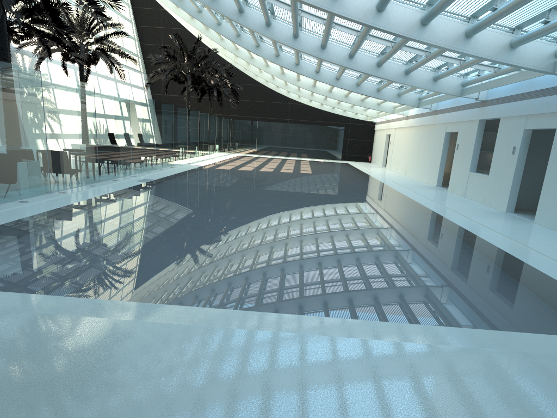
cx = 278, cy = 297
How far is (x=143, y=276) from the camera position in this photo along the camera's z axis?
5676mm

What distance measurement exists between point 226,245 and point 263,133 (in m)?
33.7

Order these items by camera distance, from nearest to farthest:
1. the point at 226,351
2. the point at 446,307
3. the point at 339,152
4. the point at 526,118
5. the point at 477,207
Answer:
the point at 226,351, the point at 446,307, the point at 526,118, the point at 477,207, the point at 339,152

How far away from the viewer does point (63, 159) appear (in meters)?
11.8

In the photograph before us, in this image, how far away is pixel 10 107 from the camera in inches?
373

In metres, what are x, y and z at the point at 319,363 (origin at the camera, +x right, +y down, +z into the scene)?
(0.32, 0.51, 3.69)

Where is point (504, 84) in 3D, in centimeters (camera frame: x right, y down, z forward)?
(590, -556, 1238)

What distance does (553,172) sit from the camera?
36.9ft

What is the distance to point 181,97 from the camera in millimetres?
39337

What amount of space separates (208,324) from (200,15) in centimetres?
2082

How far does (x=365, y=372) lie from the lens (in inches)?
141

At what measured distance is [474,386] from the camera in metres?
3.49

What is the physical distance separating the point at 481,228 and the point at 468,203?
501 cm

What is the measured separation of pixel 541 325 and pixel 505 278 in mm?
1866

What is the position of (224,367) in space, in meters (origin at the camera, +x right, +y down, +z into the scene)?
(-0.40, 0.52, 3.52)

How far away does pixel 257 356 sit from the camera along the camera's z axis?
373cm

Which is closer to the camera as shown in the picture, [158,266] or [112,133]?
[158,266]

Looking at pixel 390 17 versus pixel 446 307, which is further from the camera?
pixel 390 17

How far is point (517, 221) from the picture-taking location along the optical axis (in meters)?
12.0

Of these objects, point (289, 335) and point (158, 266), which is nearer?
point (289, 335)

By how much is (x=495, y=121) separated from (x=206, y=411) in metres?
18.5

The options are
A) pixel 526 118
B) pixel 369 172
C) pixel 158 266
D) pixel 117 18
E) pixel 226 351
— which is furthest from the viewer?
pixel 117 18

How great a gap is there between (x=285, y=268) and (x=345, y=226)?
390 centimetres
